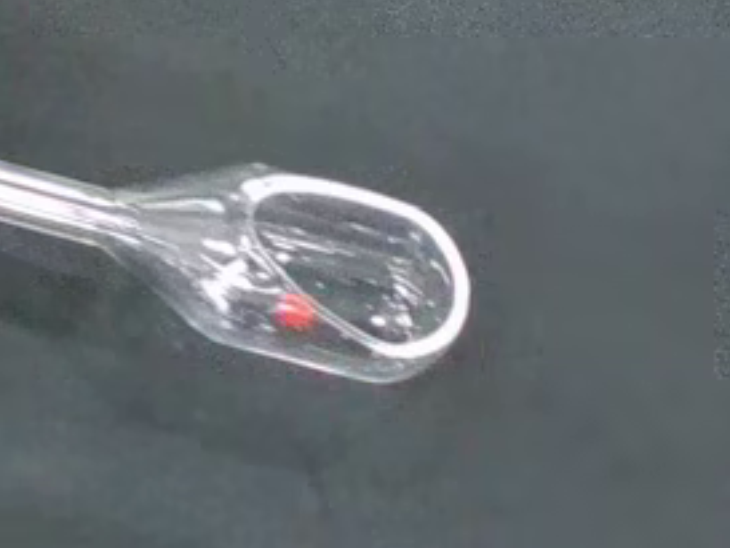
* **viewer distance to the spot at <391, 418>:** 12.4 inches
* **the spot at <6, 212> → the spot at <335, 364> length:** 2.8 inches
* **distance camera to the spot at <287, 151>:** 13.6 inches
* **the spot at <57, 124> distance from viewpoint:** 13.4 inches
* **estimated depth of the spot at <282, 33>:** 14.2 inches
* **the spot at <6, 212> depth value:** 12.8 inches
